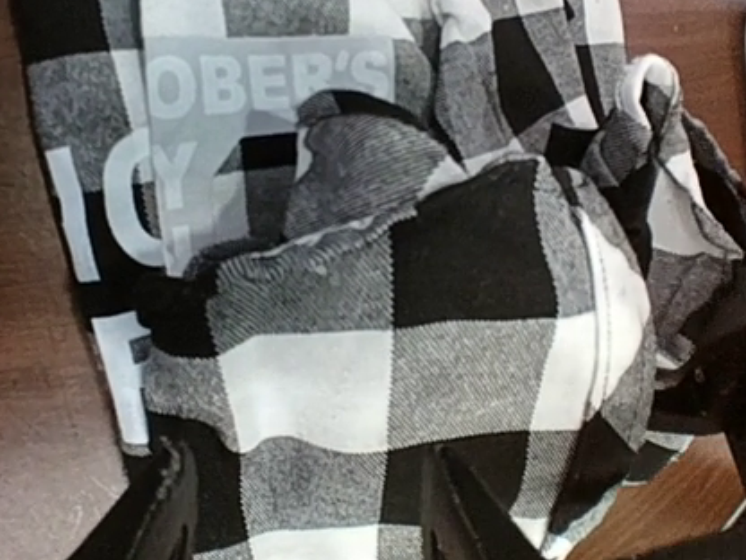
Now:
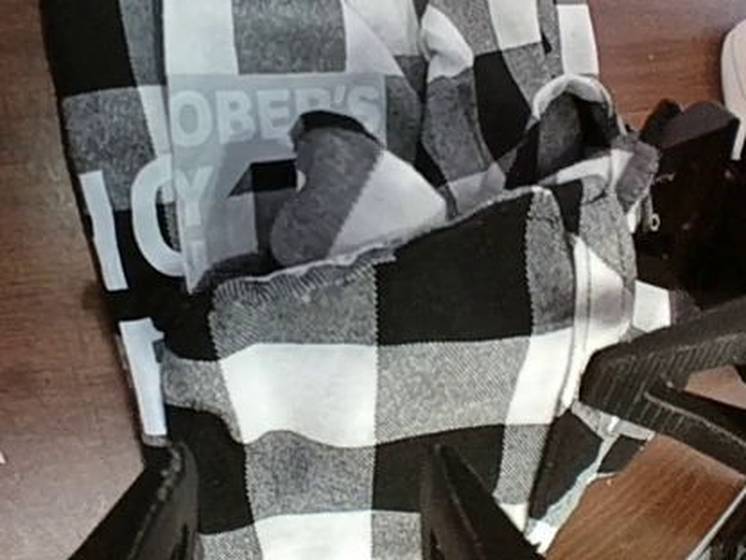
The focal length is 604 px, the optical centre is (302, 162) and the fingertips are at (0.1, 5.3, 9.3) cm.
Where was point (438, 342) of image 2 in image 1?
[458, 321]
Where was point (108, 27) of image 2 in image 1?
out of view
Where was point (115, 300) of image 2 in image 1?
[87, 293]
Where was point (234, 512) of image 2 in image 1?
[225, 528]
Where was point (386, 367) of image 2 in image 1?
[401, 355]
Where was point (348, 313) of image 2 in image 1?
[361, 292]
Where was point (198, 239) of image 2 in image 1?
[180, 224]
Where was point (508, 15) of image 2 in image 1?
out of view
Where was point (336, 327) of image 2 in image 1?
[346, 311]
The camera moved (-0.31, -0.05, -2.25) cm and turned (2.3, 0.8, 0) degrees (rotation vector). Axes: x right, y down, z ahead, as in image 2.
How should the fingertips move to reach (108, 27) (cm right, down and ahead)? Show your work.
Match in image 1: out of view, so can't triangulate
Estimated depth: about 16.7 cm
Right of the camera: about -5.7 cm
Down from the camera: about -3.9 cm
From the fingertips = (right, down, depth) - fingertips = (-5.7, -3.9, 16.7) - (0.1, 5.3, 9.3) = (-5.8, -9.2, 7.4) cm
Would closing now pinch that exact spot? no
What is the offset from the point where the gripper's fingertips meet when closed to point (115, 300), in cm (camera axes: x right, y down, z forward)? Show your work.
Match in image 1: (87, 293)
Lens distortion: large, but it mostly cancels out here
Corrected for the turn = (87, 293) rotated by (-2.3, -0.8, 0) degrees = (75, 319)
Shift in x = 75 - 115 = -40 px
Pixels from centre = 75 - 302 = -227 px
Depth = (focal length * move right - pixels from centre * move ahead) / shift = (604 * (-0.31) - (-227) * (-2.25)) / (-40) = (-187.24 - 510.75) / (-40) = -697.99 / (-40) = 17.4 cm
Right of the camera: about -5.7 cm
Down from the camera: about 4.2 cm
From the fingertips = (right, down, depth) - fingertips = (-5.7, 4.2, 17.4) - (0.1, 5.3, 9.3) = (-5.8, -1.1, 8.1) cm
Would closing now pinch that exact spot? no
